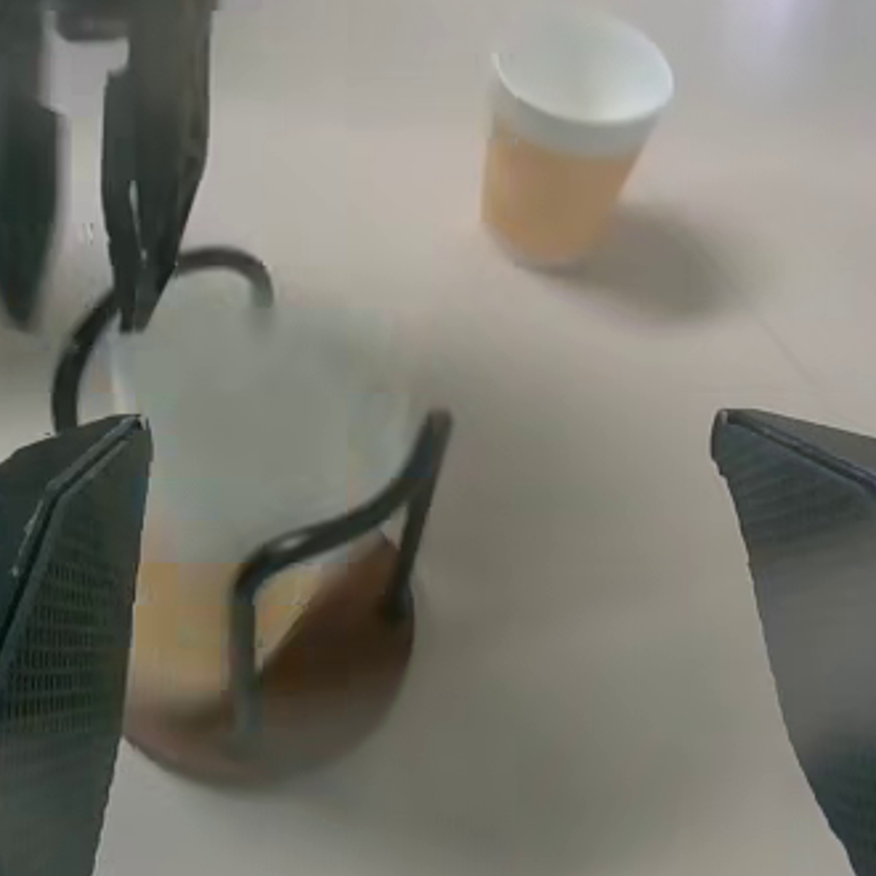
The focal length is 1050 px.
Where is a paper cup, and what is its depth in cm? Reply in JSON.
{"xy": [580, 99], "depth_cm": 41.5}
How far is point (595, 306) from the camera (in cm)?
42.2
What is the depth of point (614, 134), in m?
0.383
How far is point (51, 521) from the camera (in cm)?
7.6
